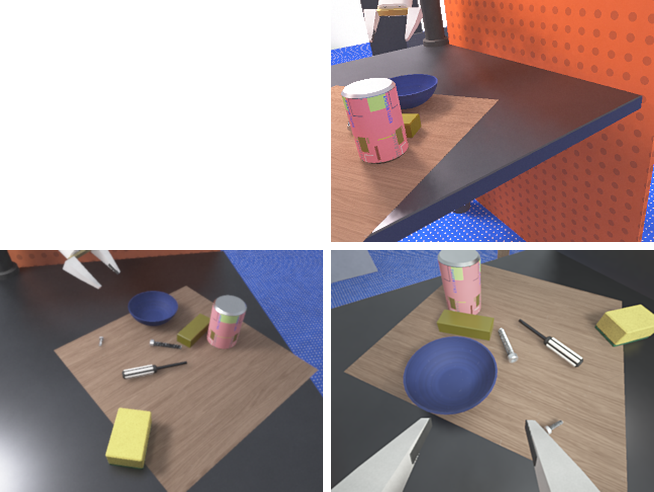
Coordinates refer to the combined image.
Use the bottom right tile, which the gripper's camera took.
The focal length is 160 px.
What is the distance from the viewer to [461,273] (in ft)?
0.898

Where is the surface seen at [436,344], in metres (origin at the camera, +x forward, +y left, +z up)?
(0.264, 0.091, 0.043)

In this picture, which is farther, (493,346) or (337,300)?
(337,300)

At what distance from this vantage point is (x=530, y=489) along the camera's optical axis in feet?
0.642

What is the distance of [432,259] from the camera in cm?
199.3

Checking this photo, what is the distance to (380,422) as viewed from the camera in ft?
0.752

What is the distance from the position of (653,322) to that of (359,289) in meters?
2.185

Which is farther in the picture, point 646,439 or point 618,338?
point 618,338

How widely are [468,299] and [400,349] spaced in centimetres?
16.0

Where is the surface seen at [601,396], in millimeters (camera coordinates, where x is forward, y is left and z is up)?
(268, -180, -42)

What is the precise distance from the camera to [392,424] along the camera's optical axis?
0.228m

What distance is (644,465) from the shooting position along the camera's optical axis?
216 millimetres

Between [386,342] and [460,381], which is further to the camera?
[386,342]

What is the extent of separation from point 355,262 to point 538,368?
7.414 ft

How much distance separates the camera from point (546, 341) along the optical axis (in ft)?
1.013

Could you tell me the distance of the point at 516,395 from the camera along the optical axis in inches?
10.29

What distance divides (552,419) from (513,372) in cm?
9.7

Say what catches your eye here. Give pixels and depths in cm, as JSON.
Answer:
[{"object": "bolt", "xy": [508, 348], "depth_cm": 29.7}, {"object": "block", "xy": [466, 324], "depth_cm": 30.7}, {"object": "screwdriver", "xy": [557, 347], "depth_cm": 29.9}, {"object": "can", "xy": [461, 279], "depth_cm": 28.2}, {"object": "sponge", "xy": [626, 325], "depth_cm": 30.7}, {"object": "bowl", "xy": [450, 375], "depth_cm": 27.1}]
